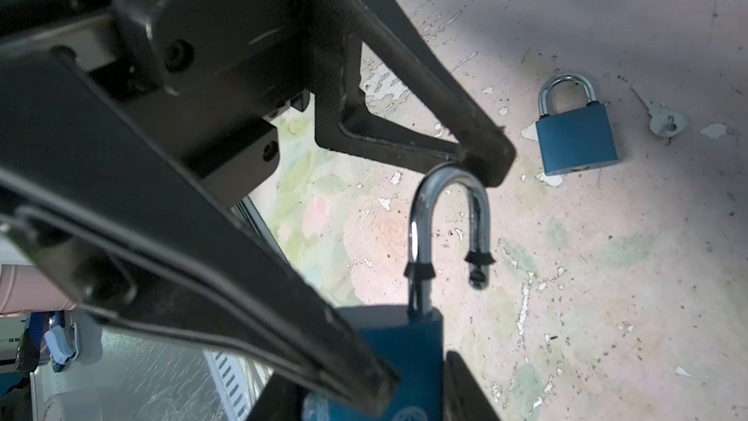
[request] If the robot turned its wrist camera as little as possible so that the silver shackle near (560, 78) just slipped out of view, would it turn right or left?
[reply] left
[request] Would the silver shackle be cut away before the middle if you cropped the photo bit by bit from its left side?
[reply] no
[request] Which half of the photo, left or right, would you crop off to keep the padlock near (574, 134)?
[reply] left
